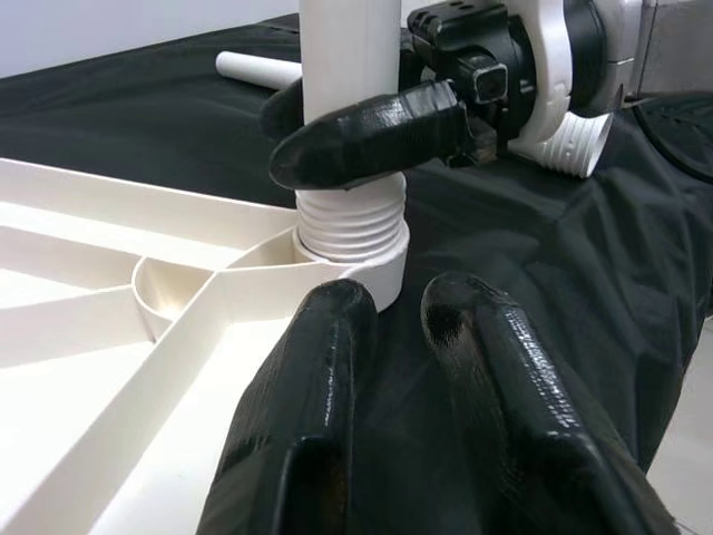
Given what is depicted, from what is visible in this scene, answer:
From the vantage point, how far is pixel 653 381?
19.0 cm

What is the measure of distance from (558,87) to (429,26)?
5.2 centimetres

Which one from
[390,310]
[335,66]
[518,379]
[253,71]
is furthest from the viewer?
[253,71]

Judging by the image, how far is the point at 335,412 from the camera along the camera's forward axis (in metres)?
0.061

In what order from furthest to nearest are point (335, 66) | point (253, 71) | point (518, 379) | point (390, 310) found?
point (253, 71)
point (390, 310)
point (335, 66)
point (518, 379)

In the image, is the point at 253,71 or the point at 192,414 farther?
the point at 253,71

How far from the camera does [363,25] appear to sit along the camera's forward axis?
14.4 centimetres

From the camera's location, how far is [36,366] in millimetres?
184

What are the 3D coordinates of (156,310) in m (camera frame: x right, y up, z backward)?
(-0.087, -0.019, -0.194)

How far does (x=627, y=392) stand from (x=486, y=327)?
15.2cm

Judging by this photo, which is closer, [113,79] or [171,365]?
[171,365]

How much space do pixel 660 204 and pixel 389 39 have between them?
0.233m

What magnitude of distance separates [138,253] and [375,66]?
0.441 feet

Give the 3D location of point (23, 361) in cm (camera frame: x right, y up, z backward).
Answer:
(-13.7, -3.9, -18.4)

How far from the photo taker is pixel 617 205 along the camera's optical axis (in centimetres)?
28.3

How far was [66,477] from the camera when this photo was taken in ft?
0.404

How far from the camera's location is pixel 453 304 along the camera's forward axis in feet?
0.274

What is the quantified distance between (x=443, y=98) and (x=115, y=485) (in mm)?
160

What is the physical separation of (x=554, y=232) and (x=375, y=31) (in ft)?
0.546

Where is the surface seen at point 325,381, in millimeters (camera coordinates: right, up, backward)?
(-5, -16, -64)

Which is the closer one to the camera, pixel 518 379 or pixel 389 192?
pixel 518 379

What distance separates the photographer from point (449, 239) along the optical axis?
10.08 inches

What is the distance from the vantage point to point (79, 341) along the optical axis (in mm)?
186
